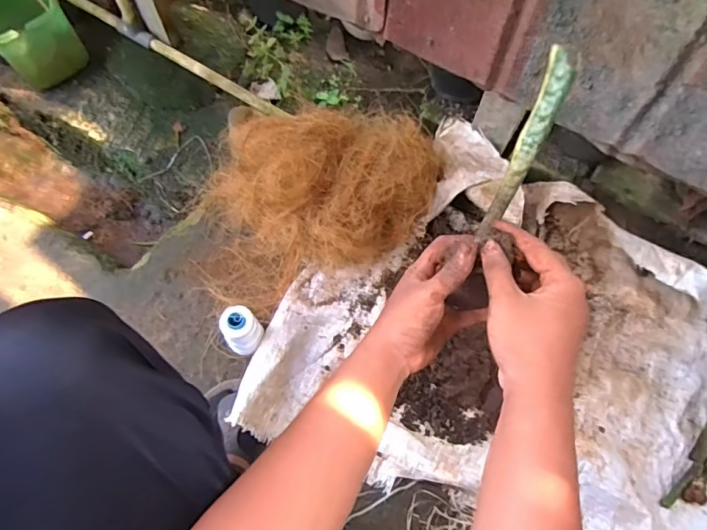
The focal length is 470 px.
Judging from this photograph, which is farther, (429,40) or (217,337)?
(217,337)

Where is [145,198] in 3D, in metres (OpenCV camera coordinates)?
(-0.445, -0.142, 1.018)

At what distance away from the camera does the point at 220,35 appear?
0.961m

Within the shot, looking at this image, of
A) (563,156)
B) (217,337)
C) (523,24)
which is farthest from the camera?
(563,156)

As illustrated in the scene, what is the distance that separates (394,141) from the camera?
0.754 meters

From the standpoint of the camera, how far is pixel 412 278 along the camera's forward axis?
1.514 ft

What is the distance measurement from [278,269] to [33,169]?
2.187ft

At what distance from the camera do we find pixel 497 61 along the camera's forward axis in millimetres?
640

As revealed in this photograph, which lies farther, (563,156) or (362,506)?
(563,156)

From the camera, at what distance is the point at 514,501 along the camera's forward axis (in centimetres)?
33.6

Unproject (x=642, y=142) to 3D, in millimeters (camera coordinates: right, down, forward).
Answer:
(373, -158, 612)

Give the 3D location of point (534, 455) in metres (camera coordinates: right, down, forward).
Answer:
(0.130, 0.137, 0.339)

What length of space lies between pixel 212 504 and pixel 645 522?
638 mm

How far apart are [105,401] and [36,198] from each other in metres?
0.909

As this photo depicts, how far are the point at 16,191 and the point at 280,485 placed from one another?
39.66 inches

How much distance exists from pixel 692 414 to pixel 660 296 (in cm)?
19.4

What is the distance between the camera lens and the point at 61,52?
922mm

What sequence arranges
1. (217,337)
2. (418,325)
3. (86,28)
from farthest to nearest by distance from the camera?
(86,28) → (217,337) → (418,325)

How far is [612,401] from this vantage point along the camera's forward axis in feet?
2.381

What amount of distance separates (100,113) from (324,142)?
516 millimetres

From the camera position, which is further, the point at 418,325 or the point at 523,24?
the point at 523,24

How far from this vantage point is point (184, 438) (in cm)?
35.2

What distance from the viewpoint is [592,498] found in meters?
0.688
